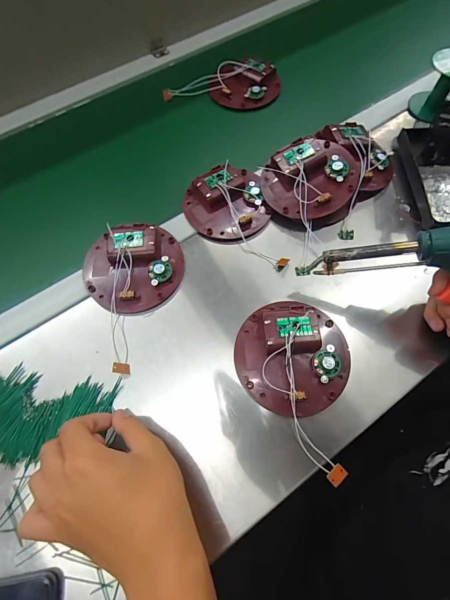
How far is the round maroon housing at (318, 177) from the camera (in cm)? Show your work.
Edges: (260, 177), (359, 177)
Physical span ≈ 13.2 cm
Span in the image = 359 - 260 = 99 px
Focal length ≈ 300 px
Distance from the camera = focal length * physical span / span in the image = 300 * 13.2 / 99 = 40.0 cm
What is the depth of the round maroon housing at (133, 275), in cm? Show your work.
Edges: (82, 270), (184, 270)
Physical span ≈ 12.5 cm
Span in the image = 184 - 82 = 102 px
Distance from the camera = focal length * physical span / span in the image = 300 * 12.5 / 102 = 36.8 cm
